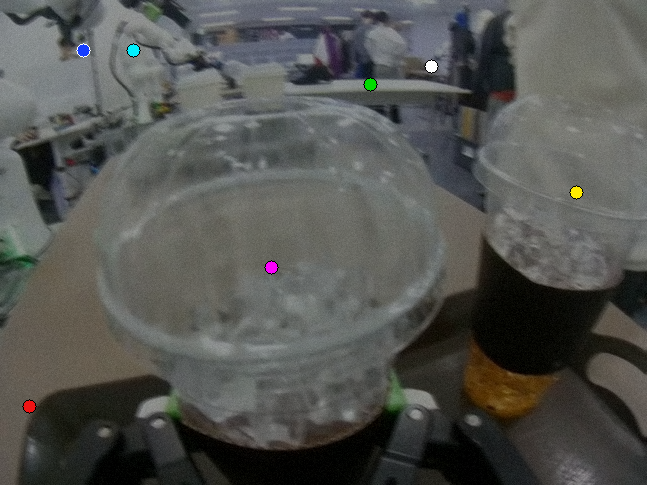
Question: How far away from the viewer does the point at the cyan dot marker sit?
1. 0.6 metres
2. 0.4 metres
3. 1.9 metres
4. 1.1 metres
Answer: 3.

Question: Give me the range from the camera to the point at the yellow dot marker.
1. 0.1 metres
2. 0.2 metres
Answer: 1.

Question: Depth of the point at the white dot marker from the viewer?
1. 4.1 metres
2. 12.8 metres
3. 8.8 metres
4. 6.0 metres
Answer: 4.

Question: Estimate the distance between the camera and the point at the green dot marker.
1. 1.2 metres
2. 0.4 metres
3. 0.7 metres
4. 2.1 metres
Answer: 4.

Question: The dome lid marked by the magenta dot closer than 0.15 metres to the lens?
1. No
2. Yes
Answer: 2.

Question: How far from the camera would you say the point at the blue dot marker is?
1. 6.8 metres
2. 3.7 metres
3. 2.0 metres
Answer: 3.

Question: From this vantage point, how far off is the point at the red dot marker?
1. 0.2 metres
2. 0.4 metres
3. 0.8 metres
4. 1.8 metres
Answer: 1.

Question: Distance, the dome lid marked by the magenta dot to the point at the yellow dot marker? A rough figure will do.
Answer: 0.1 metres

